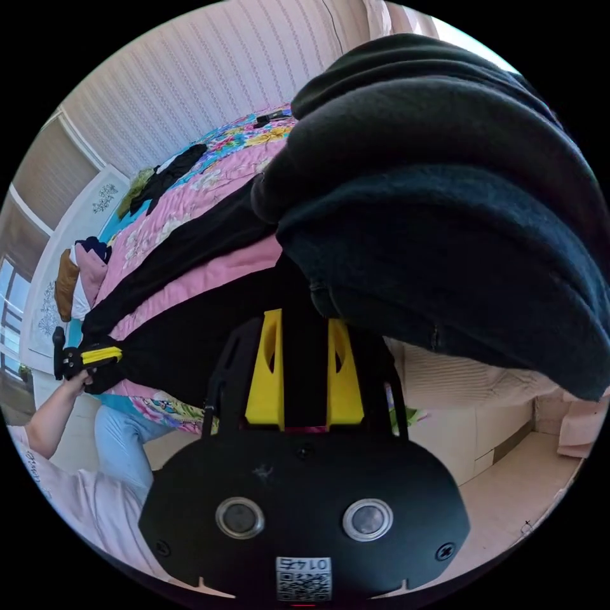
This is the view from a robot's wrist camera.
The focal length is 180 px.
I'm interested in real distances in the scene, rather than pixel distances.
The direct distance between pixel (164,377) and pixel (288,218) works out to 13.8 inches.
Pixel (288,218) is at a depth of 3.2 inches.
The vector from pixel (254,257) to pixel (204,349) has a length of 6.8 inches.
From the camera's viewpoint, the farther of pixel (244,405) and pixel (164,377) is pixel (164,377).
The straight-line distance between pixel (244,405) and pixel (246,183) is 18.6 inches.
